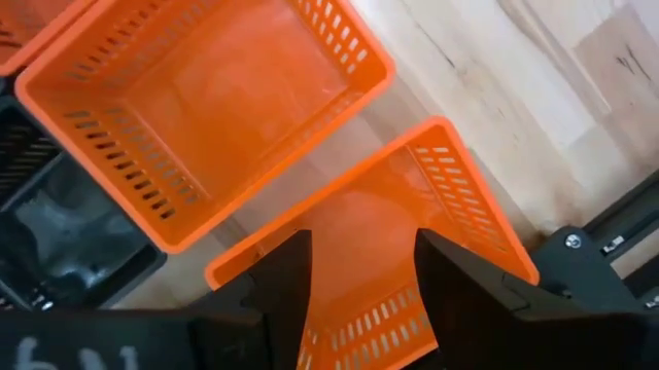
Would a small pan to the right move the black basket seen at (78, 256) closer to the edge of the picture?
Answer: yes
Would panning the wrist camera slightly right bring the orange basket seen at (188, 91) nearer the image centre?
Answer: no
